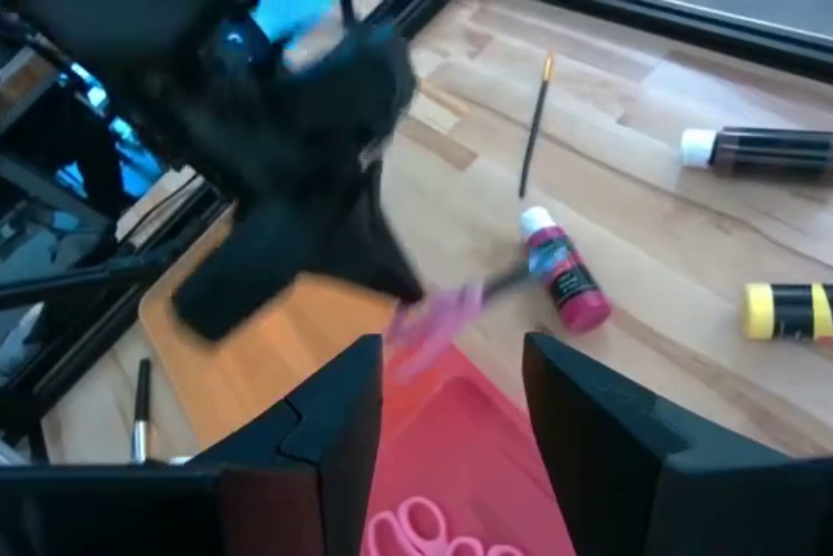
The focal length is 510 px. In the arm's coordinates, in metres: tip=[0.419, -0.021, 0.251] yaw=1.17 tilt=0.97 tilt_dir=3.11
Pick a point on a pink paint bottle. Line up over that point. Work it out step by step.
Pink paint bottle: at (580, 300)
Going straight down, the gripper lands at: (628, 492)
Gap right in the image ≈ -0.005 m
Gap up in the image ≈ 0.117 m
Image right, in the arm's axes = (cos(yaw), sin(yaw)) = (cos(1.17), sin(1.17)) = (0.390, 0.921)
Image up, in the arm's axes = (-sin(yaw), cos(yaw)) = (-0.921, 0.390)
Move = gap right * image right + gap up * image up = -0.005 * (0.390, 0.921) + 0.117 * (-0.921, 0.390) = (-0.110, 0.041) m
Goal = tip + move = (0.419, -0.021) + (-0.110, 0.041) = (0.309, 0.020) m
Distance to move = sqrt((-0.110)^2 + 0.041^2) = 0.117 m
Already lined up (within 0.02 m)? 0.117 >= 0.02, so no
